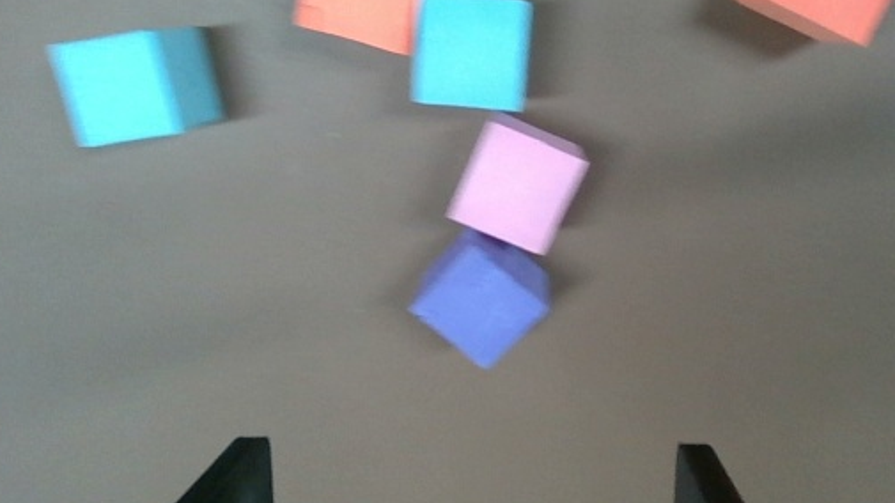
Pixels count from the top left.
A guess about which side of the purple block at (482, 294) the cube at (135, 85) is on turned out correct. Which side was guessed, left or right?
left

Turn the picture upside down. Is the purple block at (482, 294) now to the left or right of the cube at (135, 85)?
left

